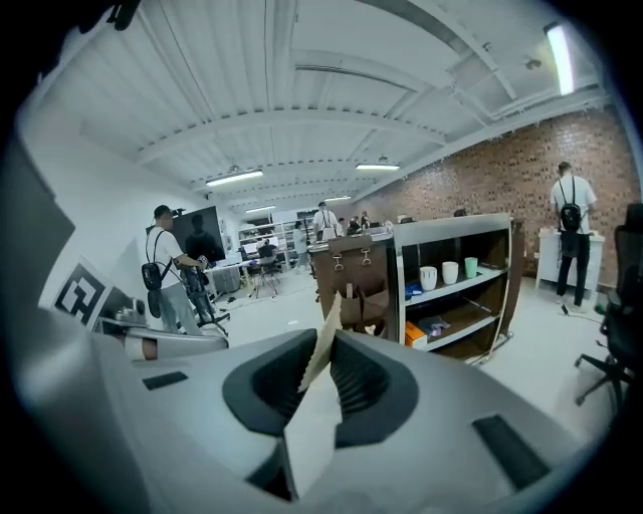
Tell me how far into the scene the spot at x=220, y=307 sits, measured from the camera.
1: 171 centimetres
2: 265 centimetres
2
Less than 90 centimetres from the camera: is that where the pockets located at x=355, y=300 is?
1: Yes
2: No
1
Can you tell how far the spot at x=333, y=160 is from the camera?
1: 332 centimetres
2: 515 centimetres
1
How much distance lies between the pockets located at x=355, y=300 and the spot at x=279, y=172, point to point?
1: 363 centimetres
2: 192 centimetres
1
